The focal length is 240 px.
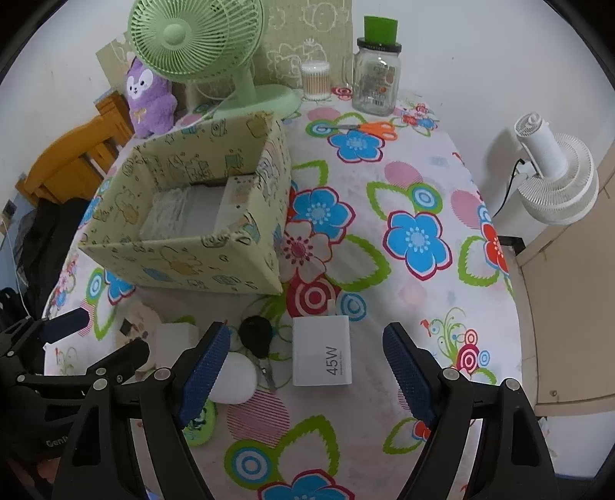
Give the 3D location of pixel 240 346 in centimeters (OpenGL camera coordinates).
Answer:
(-6.1, -7.8, -20.7)

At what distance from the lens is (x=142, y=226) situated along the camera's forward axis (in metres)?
0.247

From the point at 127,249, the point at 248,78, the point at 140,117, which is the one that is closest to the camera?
the point at 127,249

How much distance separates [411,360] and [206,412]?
0.188 meters

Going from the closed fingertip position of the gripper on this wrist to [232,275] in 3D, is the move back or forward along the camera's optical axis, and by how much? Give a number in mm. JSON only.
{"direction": "forward", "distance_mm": 44}

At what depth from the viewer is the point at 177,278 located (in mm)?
189

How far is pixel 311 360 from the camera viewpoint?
0.568ft

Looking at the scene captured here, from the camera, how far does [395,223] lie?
0.250m

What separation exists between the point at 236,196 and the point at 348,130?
219mm

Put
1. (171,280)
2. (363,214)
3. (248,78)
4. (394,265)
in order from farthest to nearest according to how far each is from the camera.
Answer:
1. (248,78)
2. (363,214)
3. (394,265)
4. (171,280)

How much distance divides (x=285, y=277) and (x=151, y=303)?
6.43 inches

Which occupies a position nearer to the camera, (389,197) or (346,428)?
(346,428)

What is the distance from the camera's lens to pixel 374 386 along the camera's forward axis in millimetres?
182

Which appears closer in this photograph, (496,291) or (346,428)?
(346,428)

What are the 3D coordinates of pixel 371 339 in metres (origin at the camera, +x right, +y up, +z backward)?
(0.060, -0.068, -0.200)

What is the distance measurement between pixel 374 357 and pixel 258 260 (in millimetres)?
131

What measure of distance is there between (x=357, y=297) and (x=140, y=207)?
281 mm

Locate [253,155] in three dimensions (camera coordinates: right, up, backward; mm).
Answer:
(-59, 122, -244)

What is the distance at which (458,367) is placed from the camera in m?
0.177

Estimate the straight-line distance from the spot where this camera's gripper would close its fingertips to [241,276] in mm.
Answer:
71

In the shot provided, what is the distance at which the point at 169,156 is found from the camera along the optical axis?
0.233 metres

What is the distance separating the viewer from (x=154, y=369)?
0.195 meters

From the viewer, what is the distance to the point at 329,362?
0.171 meters

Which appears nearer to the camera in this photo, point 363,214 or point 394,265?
point 394,265

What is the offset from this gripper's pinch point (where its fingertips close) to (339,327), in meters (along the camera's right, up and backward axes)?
(0.026, -0.015, -0.053)

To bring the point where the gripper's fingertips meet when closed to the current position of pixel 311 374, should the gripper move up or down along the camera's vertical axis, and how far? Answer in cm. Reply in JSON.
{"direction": "down", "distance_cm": 4.9}

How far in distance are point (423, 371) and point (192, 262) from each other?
6.17 inches
